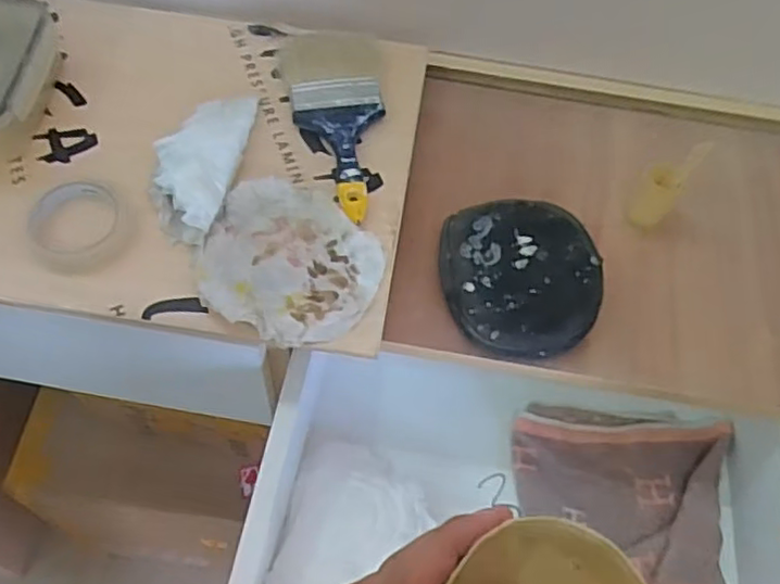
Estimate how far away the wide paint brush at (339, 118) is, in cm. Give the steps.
Opposite edges: (335, 33), (355, 224)
True size across the view ~ 20.0 cm
Size in the image = sqrt((355 - 335)**2 + (224 - 33)**2) = 192 px
Focal length ~ 700 px
Depth = focal length * true size / size in the image = 700 * 20.0 / 192 = 72.9 cm
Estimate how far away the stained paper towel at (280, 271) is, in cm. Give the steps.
Opposite edges: (212, 225), (371, 305)
True size across the view ~ 16.5 cm
Size in the image = sqrt((371 - 212)**2 + (305 - 225)**2) = 178 px
Depth = focal length * true size / size in the image = 700 * 16.5 / 178 = 64.9 cm
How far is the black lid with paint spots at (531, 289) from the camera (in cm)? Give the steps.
Opposite edges: (439, 279), (603, 279)
True size across the view ~ 15.9 cm
Size in the image = 603 - 439 = 164 px
Depth = focal length * true size / size in the image = 700 * 15.9 / 164 = 67.9 cm
